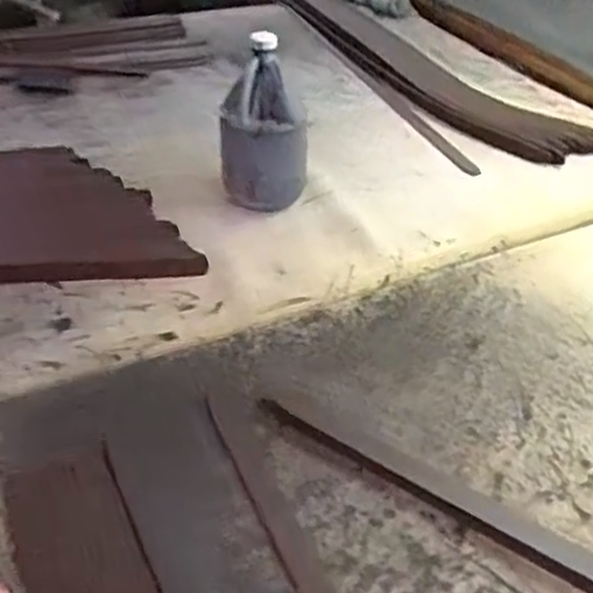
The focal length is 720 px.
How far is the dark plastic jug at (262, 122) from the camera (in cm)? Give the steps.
Edge pixels: (263, 30), (262, 212)
Real span ≈ 29.3 cm
Span in the image = √((263 - 262)² + (212 - 30)²) = 182 px
Distance from the camera = focal length × real span / span in the image = 720 × 29.3 / 182 = 115.9 cm
